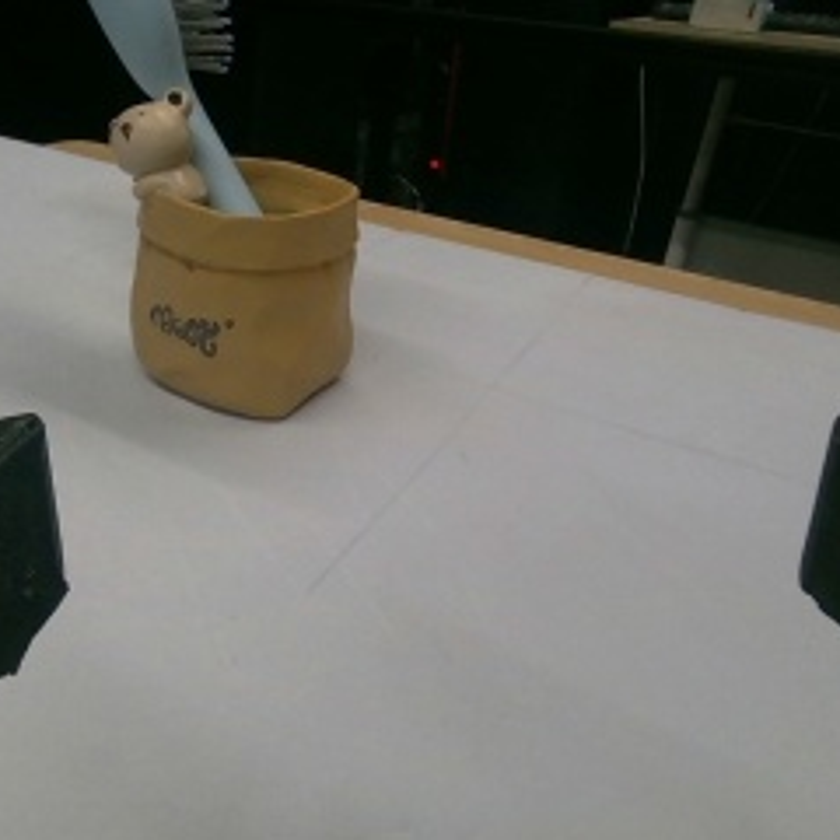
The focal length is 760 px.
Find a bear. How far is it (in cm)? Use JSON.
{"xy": [148, 131], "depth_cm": 24.5}
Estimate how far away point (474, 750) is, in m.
0.17
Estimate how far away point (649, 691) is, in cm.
18.3
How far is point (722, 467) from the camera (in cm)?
26.5
